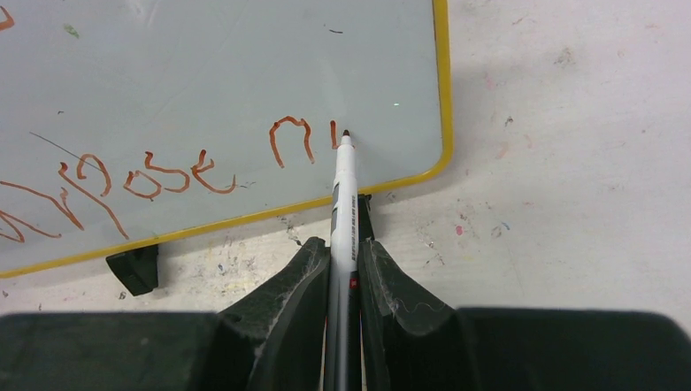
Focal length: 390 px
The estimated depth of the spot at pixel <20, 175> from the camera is 18.7 centimetres.
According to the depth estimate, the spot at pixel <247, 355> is 4.2 centimetres from the camera.
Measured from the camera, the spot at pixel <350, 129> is 17.3 centimetres away.
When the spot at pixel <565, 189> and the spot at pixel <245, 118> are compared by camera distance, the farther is the spot at pixel <565, 189>.
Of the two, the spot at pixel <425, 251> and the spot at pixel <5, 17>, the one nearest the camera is the spot at pixel <5, 17>.
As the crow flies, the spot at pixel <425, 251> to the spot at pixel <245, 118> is 12.0 centimetres.
